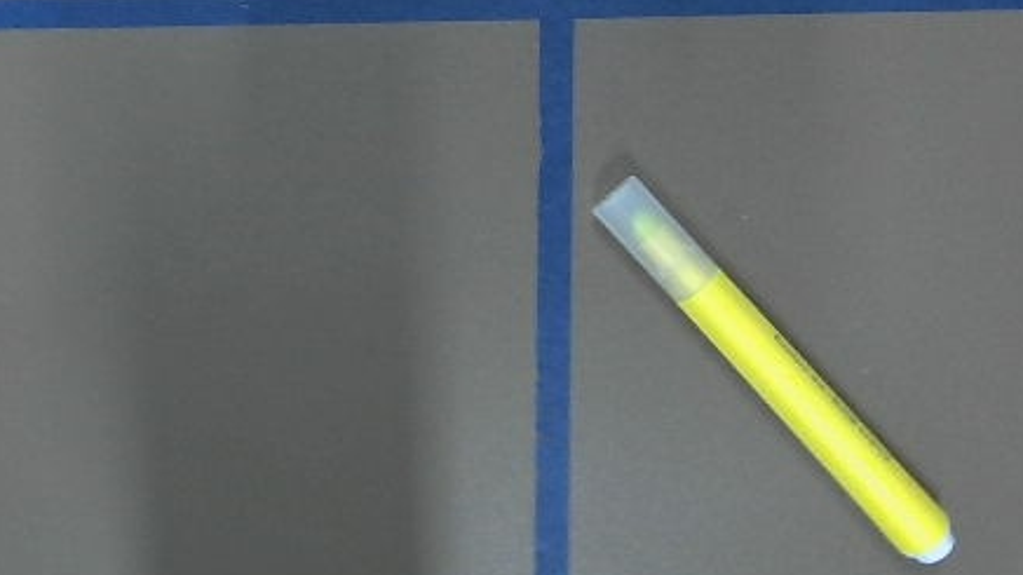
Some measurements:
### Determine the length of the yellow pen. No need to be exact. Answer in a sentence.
Along its longest axis, the yellow pen measures 5 in.

